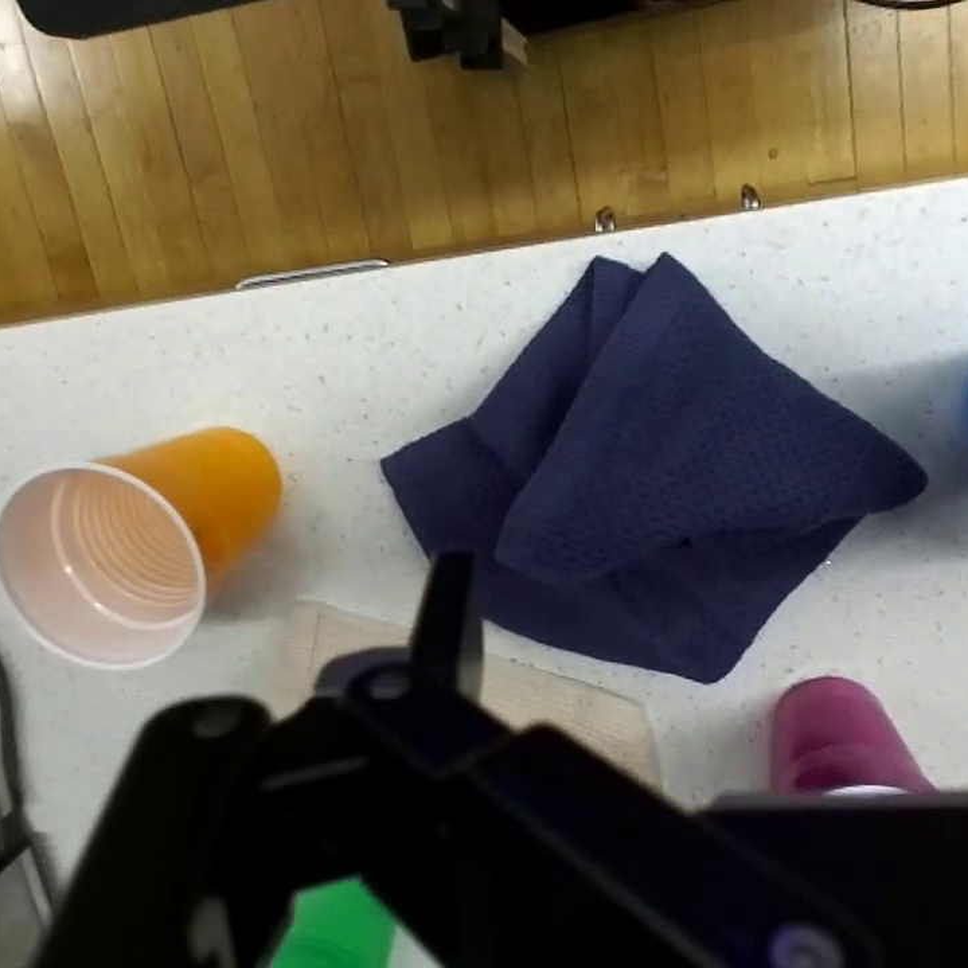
Horizontally in the image, the magenta cup at (843,740) is, relative to the orange cup at (137,543), to the right.
Since the navy cloth at (675,472) won't move, the magenta cup at (843,740) must go to the left in the image to meet it.
For the navy cloth at (675,472) versus the magenta cup at (843,740) in the camera frame, the vertical direction is up.
In image terms, the vertical direction the orange cup at (137,543) must move to reach the magenta cup at (843,740) is down.
